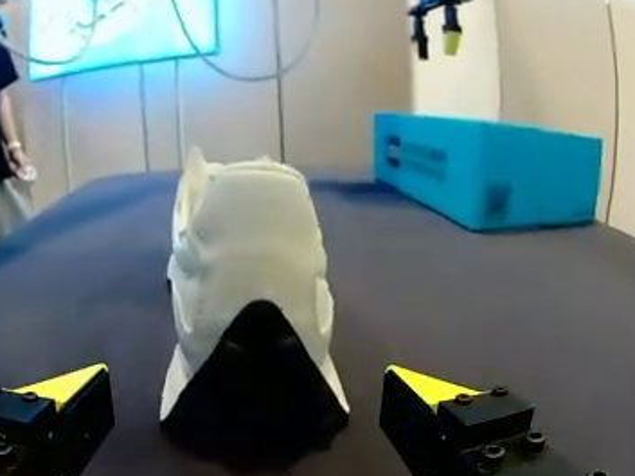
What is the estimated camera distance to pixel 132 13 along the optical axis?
4.547 ft

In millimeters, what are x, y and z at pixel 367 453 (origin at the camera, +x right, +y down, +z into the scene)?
(27, 100, 156)

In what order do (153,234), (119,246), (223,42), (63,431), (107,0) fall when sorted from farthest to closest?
(223,42) > (107,0) > (153,234) > (119,246) > (63,431)

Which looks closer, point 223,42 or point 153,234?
point 153,234

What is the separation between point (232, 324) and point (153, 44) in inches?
69.36

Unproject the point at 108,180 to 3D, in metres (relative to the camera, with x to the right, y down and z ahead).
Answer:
(-0.489, -0.139, 0.793)

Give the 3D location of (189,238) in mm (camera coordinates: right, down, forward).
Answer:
(-47, 0, 133)

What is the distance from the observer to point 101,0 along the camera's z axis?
1.34m

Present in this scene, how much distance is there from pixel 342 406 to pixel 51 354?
0.19 meters

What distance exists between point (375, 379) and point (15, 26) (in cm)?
256.0

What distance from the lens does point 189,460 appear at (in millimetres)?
142

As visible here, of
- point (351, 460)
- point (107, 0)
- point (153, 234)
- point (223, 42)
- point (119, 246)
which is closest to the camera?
point (351, 460)

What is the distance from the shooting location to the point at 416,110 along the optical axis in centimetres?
169.9

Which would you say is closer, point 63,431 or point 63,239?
point 63,431

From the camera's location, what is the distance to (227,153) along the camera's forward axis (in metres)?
1.94

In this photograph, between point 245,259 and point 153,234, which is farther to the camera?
point 153,234

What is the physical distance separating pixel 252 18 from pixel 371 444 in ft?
6.70

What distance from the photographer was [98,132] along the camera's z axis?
5.439 feet

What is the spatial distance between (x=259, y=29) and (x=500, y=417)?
6.738ft

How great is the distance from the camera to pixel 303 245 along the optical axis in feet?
0.46

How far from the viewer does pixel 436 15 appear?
63.02 inches

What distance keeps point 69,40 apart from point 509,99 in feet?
8.05

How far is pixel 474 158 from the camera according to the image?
1.494ft
